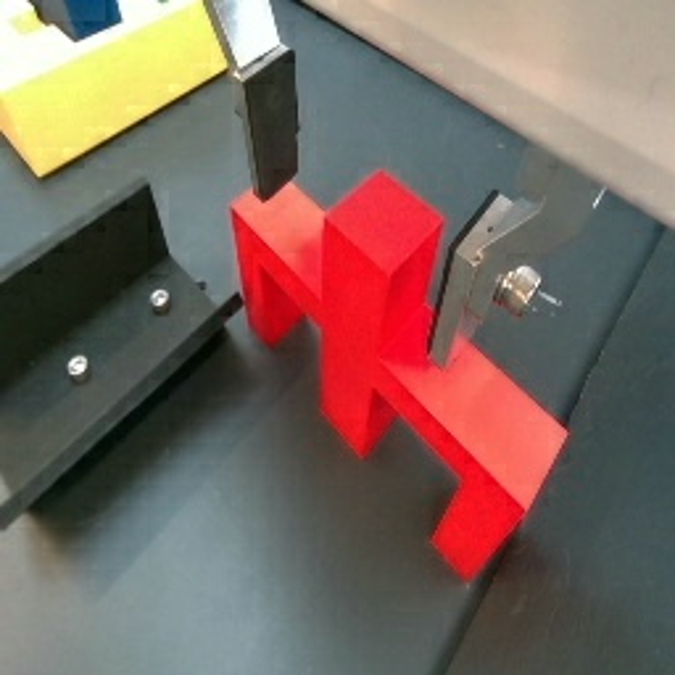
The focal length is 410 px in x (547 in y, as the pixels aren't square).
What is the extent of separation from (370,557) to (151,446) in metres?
0.117

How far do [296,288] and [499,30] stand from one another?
12.6 centimetres

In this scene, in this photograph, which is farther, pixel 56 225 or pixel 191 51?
pixel 191 51

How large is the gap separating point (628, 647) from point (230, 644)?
15.9cm

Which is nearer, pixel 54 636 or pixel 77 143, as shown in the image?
pixel 54 636

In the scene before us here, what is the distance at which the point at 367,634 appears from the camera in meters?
0.172

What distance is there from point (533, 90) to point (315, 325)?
19.2 centimetres

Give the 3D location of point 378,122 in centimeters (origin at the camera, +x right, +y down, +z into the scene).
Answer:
(4.2, -13.9, 35.5)

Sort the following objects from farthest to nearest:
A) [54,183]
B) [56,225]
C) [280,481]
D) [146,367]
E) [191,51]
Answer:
[191,51] > [54,183] > [56,225] > [146,367] > [280,481]

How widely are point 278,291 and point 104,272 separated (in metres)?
0.101

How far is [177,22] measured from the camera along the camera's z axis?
0.330 m

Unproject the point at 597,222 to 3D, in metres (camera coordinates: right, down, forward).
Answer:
(0.198, -0.064, 0.301)

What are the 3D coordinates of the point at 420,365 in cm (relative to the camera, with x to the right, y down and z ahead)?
(3.4, 0.8, 15.5)

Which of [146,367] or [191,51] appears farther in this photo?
[191,51]

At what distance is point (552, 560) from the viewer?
6.92 inches

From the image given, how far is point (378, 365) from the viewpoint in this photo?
0.159 metres

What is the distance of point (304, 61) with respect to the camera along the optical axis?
0.401 metres

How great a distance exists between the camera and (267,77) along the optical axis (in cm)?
15.1

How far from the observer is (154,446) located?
0.687 feet

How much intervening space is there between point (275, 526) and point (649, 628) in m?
0.158

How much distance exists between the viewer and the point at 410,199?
0.486 feet

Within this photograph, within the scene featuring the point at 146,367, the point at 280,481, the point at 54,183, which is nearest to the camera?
the point at 280,481

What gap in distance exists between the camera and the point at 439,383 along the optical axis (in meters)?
0.151
